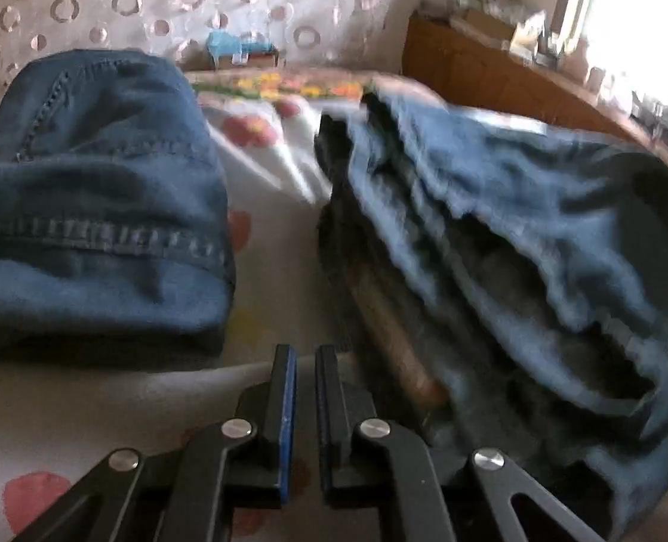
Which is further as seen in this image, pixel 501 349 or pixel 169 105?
pixel 169 105

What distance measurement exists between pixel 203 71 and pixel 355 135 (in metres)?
1.846

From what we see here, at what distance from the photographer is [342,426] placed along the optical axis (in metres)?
0.081

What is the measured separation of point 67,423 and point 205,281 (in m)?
0.079

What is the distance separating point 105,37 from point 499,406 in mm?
1957

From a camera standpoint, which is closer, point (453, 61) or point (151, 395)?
point (151, 395)

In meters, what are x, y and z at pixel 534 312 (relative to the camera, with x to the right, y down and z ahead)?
(0.076, 0.016, 0.123)

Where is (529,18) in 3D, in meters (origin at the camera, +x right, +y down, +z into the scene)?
(1.001, -1.229, 1.299)

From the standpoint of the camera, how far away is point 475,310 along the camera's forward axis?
12.0 cm

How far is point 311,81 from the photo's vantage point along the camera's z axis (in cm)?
115.0

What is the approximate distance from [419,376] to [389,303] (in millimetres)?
30

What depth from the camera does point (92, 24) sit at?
1.137m

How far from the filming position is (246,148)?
25.2 centimetres

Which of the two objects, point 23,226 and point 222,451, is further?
point 23,226

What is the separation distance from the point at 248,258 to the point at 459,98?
186.5 centimetres

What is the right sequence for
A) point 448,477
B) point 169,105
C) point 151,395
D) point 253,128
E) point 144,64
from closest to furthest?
point 448,477, point 151,395, point 169,105, point 144,64, point 253,128

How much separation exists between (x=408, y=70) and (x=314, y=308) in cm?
220.2

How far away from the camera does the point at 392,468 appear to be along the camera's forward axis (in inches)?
2.55

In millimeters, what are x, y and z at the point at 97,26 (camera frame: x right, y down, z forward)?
(-1087, -1152, 1157)

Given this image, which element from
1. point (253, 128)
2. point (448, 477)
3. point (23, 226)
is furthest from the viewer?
point (253, 128)

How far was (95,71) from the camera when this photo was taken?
195 mm

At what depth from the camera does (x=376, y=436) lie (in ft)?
0.246

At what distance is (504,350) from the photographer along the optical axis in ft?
0.370
